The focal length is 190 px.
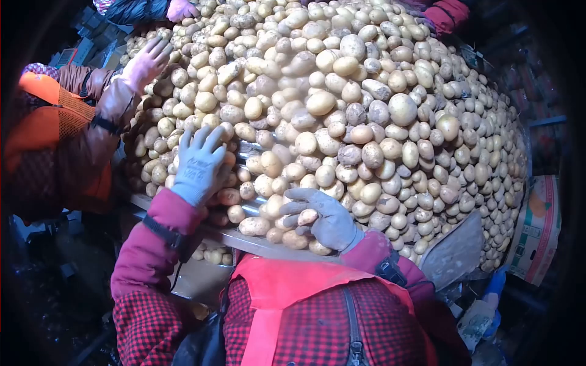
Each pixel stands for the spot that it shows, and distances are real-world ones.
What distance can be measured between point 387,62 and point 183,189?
0.449 metres

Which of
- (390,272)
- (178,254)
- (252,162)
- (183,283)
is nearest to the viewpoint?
(390,272)

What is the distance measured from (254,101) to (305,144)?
156 millimetres

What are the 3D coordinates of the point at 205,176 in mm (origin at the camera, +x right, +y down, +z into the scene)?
(-144, -16, 307)

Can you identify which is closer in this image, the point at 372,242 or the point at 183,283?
the point at 372,242

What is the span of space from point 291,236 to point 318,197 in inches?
5.17

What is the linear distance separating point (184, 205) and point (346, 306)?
0.882 ft

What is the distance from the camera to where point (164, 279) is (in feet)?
0.794

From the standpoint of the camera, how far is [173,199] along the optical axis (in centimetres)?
26.0

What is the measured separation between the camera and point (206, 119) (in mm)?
362

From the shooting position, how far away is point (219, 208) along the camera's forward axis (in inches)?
16.88

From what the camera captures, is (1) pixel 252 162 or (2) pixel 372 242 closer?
(2) pixel 372 242

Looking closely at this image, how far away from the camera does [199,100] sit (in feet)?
1.158

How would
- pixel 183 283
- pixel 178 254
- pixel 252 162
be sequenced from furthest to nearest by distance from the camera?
1. pixel 183 283
2. pixel 252 162
3. pixel 178 254

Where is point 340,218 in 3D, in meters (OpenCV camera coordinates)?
(0.087, 0.055, 0.301)

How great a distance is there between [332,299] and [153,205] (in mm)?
297

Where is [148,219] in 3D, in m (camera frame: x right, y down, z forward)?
(-0.237, 0.058, 0.250)

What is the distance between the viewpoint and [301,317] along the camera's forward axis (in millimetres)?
150

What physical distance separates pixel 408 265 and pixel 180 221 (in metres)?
0.416

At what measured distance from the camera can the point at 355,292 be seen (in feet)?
0.607

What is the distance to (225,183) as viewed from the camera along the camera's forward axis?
38.6cm

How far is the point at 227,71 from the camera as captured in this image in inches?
14.12

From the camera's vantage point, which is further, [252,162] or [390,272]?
[252,162]
